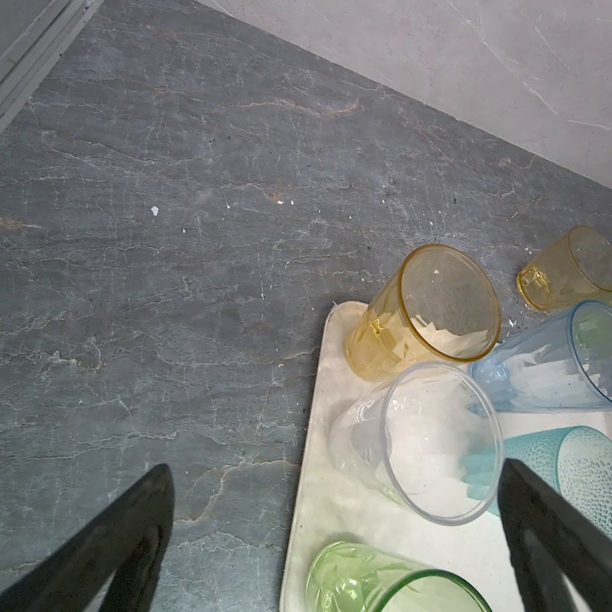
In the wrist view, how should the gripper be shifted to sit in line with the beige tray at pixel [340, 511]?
Right: 2 mm; down: 203 mm.

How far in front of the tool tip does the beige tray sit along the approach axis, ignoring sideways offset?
122 mm.

